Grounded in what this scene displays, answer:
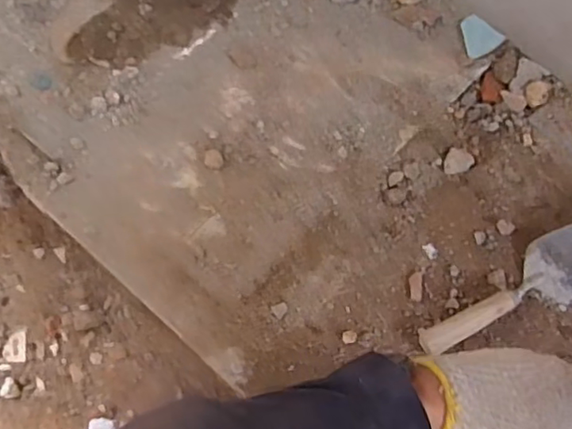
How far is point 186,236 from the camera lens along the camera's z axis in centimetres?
79.2

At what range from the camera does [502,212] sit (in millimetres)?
742

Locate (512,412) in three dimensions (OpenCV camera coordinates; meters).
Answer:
(0.127, 0.112, 0.303)

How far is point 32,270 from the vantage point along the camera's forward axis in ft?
3.117

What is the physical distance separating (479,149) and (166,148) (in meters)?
0.433

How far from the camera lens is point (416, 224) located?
759mm

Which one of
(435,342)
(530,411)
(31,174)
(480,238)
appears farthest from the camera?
(31,174)

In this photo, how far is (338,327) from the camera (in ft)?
2.338

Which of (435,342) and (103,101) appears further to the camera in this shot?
(103,101)

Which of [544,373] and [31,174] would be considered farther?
[31,174]

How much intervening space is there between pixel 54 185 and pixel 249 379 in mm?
383

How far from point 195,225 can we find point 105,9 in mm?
360

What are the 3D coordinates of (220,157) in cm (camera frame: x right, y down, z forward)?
(-8.1, -7.2, 82.7)

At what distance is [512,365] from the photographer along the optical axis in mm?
330

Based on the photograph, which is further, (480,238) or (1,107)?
(1,107)

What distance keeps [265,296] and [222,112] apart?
27.9 cm

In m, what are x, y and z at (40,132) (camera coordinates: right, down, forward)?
(-0.332, -0.106, 0.885)

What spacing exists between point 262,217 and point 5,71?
0.457 metres

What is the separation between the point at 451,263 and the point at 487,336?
0.103 meters

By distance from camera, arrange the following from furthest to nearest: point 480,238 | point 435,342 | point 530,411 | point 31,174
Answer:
1. point 31,174
2. point 480,238
3. point 435,342
4. point 530,411

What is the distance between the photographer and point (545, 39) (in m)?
0.793

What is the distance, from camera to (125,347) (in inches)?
34.34

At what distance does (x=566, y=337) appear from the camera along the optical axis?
0.668 meters
